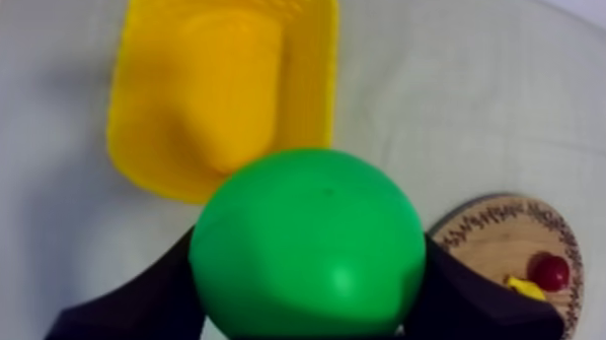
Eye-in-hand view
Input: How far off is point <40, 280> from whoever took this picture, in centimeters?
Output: It's roughly 39.2 centimeters from the lens.
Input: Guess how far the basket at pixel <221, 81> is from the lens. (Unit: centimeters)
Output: Roughly 41.7 centimeters from the viewpoint.
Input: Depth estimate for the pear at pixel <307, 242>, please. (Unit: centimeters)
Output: 9.2 centimeters or so.
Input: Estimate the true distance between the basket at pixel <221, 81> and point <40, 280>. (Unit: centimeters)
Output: About 33.4 centimeters apart.
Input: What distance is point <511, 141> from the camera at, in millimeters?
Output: 465 millimeters from the camera.
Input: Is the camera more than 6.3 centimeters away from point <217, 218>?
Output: yes
